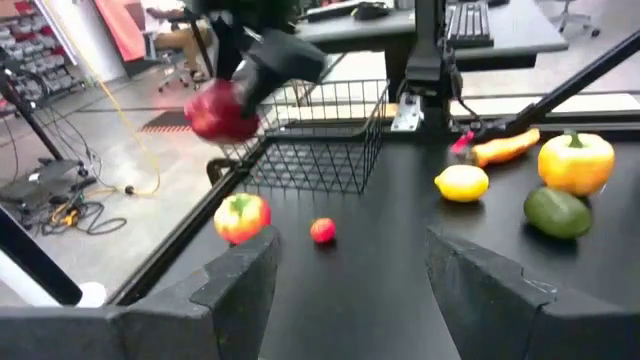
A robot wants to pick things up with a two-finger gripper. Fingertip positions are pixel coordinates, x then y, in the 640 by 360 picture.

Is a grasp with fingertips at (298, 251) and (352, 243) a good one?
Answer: No

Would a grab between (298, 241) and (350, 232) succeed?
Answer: Yes

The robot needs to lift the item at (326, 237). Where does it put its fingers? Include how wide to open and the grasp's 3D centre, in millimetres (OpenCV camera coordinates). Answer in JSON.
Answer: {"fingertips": [[308, 244], [340, 229]], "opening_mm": 51, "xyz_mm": [2, 76, 456]}

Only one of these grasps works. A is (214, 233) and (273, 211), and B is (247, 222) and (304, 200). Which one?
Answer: A

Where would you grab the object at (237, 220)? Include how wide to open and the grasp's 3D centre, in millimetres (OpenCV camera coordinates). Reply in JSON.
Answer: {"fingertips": [[215, 234], [273, 209]], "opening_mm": 90, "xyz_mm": [-115, 58, 476]}

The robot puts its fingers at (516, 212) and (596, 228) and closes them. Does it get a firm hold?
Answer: Yes

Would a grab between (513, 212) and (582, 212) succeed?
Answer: Yes

